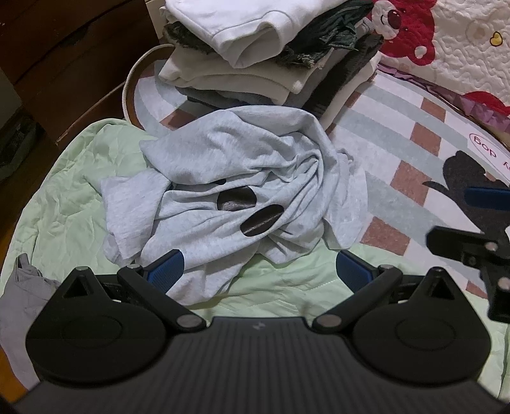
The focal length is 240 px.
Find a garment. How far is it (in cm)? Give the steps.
Position in the image: (261, 182)
Edge pixels: (199, 118), (251, 257)
Size in the image = sqrt((251 - 199)**2 + (257 - 118)**2) = 148 px
Physical size ~ 16.2 cm
Depth = focal length * physical size / size in the image = 240 * 16.2 / 148 = 26.3 cm
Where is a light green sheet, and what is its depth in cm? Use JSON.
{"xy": [61, 229], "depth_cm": 33.9}
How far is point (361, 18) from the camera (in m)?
0.28
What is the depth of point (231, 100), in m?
0.34
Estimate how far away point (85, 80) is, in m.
0.35
